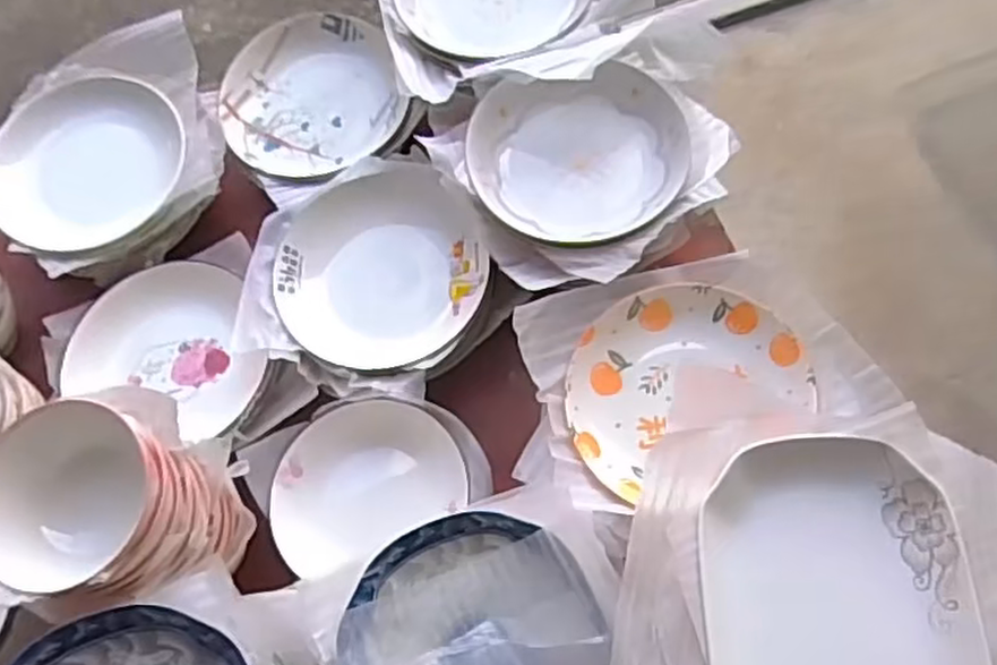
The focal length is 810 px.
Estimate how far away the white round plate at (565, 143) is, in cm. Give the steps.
Edges: (465, 153), (692, 153)
True span ≈ 20.7 cm
Span in pixels = 692 − 465 = 227 px
Depth = focal length × true span / span in pixels = 810 × 20.7 / 227 = 73.9 cm
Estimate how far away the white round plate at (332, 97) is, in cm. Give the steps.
Edges: (225, 139), (392, 58)
True span ≈ 19.6 cm
Span in pixels = √((392 − 225)² + (139 − 58)²) = 186 px
Depth = focal length × true span / span in pixels = 810 × 19.6 / 186 = 85.4 cm
